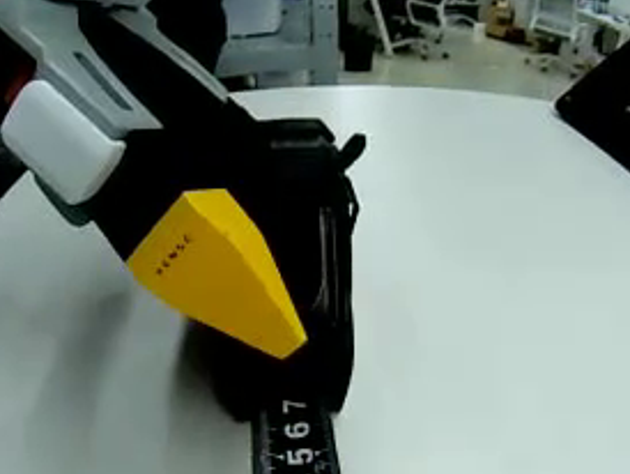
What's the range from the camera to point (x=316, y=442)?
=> Its depth is about 0.134m.
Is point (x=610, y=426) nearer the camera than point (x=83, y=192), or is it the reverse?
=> Point (x=83, y=192).
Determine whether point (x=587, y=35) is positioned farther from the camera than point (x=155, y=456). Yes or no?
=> yes
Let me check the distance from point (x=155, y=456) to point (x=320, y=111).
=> 0.376m or so.
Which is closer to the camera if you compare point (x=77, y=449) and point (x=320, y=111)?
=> Point (x=77, y=449) is nearer.
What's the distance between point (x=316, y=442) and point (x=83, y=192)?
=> My estimate is 0.096m.
